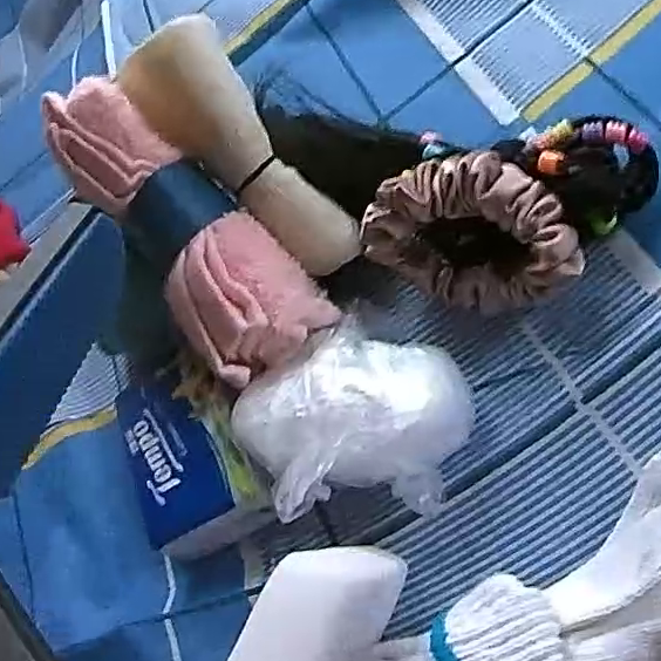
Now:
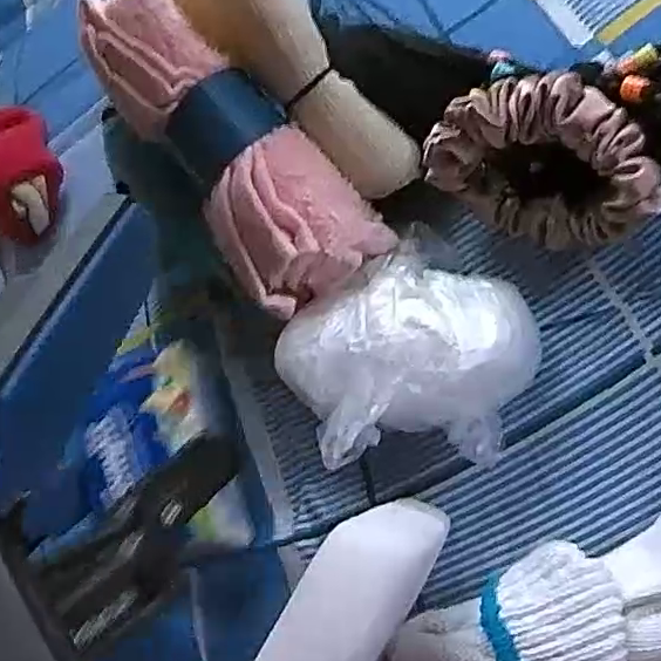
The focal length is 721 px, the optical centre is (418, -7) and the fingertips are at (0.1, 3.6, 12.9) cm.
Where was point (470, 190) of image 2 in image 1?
[407, 263]
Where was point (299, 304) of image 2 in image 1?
[253, 373]
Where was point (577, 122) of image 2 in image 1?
[496, 196]
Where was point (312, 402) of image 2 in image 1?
[266, 463]
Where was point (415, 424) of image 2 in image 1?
[363, 480]
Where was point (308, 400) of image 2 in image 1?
[263, 461]
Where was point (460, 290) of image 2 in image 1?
[394, 358]
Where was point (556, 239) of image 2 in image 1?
[488, 304]
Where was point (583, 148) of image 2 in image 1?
[503, 219]
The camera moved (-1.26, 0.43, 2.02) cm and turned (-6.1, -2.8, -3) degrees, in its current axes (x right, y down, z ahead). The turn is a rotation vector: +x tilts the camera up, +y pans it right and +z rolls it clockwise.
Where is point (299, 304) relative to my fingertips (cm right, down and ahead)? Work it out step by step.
Same point in image 1: (253, 373)
Lens distortion: too large to triangulate
Estimated depth ≈ 20.5 cm
Right of the camera ≈ -3.6 cm
Down from the camera ≈ 9.5 cm
Offset = (right, down, depth) − fingertips = (-3.6, 9.5, 20.5) − (0.1, 3.6, 12.9) = (-3.7, 5.9, 7.6) cm
Would closing now pinch that exact spot? no
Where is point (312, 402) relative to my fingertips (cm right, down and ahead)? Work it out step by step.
Same point in image 1: (266, 463)
Lens distortion: too large to triangulate
Estimated depth ≈ 17.8 cm
Right of the camera ≈ -3.0 cm
Down from the camera ≈ 11.5 cm
Offset = (right, down, depth) − fingertips = (-3.0, 11.5, 17.8) − (0.1, 3.6, 12.9) = (-3.1, 7.9, 4.9) cm
Would closing now pinch that exact spot? no
